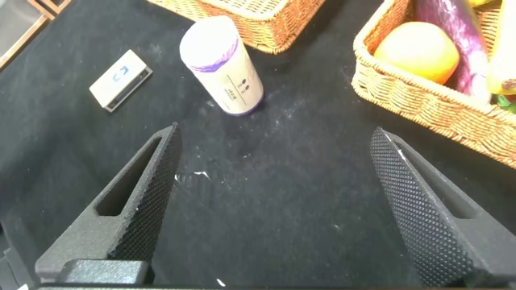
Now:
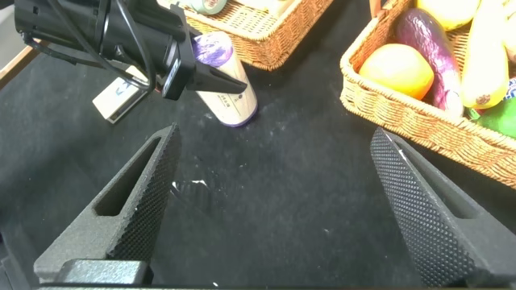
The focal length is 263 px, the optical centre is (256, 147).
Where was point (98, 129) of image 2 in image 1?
[96, 118]
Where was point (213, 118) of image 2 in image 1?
[215, 105]
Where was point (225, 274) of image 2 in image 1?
[229, 270]
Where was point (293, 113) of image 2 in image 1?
[300, 100]
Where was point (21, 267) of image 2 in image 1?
[22, 260]
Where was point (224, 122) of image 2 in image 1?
[228, 112]
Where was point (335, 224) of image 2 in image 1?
[346, 219]
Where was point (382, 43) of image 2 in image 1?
[399, 22]
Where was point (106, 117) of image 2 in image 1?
[104, 105]
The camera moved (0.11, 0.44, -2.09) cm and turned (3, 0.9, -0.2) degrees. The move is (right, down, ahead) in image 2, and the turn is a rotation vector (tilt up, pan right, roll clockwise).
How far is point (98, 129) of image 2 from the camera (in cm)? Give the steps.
Same point in image 1: (96, 118)
Lens distortion: small
With the camera's turn undone = (96, 118) rotated by (-3, -0.9, 0.2) degrees = (91, 131)
Shift in x = 91 − 98 = -7 px, too small to triangulate
Depth by eye ≈ 45.8 cm
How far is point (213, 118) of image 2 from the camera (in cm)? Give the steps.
Same point in image 1: (215, 105)
Lens distortion: small
With the camera's turn undone = (215, 105) rotated by (-3, -0.9, 0.2) degrees = (211, 119)
Shift in x = 211 − 213 = -2 px, too small to triangulate
Depth by eye ≈ 39.6 cm
